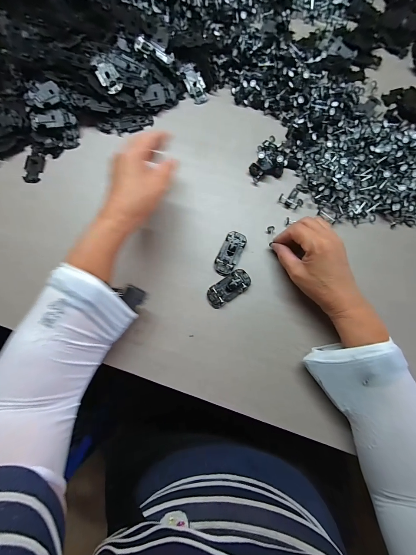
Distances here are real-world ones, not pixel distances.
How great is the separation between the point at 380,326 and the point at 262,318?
140mm

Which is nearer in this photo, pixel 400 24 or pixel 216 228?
pixel 216 228

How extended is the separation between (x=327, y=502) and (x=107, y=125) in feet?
2.28

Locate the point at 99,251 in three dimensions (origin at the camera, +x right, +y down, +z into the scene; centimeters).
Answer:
(-12.0, -2.9, 28.2)

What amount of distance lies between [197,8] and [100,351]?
0.59 m

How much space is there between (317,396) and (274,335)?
0.298 ft

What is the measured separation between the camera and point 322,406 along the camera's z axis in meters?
0.33

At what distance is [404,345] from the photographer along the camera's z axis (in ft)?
1.70

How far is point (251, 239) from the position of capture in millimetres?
387

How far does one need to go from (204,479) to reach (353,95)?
0.63 meters

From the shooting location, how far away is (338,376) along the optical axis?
29.5cm

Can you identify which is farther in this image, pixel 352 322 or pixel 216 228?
pixel 216 228

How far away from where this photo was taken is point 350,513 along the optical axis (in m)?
0.38

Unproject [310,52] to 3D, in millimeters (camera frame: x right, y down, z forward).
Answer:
(181, -396, 450)

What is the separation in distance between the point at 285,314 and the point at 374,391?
0.13 m

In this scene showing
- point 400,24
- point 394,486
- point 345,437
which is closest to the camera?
point 394,486

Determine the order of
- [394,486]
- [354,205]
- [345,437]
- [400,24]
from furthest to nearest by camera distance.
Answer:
[400,24] → [354,205] → [345,437] → [394,486]

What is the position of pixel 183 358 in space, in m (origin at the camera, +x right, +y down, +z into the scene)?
(-0.034, 0.110, 0.344)

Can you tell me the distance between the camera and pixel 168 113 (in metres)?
0.44

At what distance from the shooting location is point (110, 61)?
1.349 feet

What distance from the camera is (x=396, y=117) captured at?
0.41 metres

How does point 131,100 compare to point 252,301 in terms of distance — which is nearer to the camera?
point 252,301

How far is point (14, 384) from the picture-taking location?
24.1 cm
